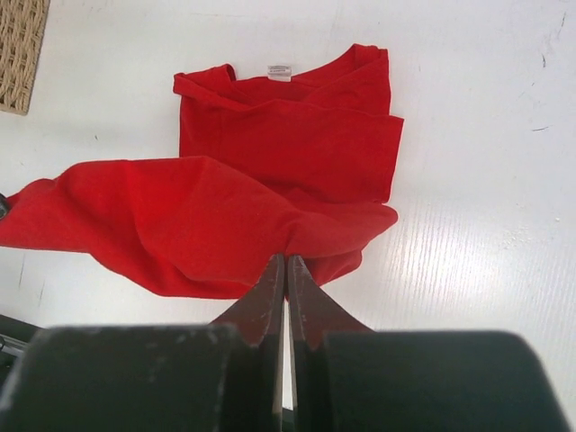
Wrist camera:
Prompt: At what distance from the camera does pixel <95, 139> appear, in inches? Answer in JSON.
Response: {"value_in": 18.5}

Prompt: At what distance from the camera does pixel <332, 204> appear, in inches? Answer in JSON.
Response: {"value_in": 14.3}

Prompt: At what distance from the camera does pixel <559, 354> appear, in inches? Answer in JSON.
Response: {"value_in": 13.2}

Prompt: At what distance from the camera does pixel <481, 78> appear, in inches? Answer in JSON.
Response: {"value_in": 14.2}

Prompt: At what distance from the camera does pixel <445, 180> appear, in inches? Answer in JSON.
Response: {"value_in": 14.4}

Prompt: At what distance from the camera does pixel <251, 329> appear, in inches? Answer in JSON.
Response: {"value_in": 2.9}

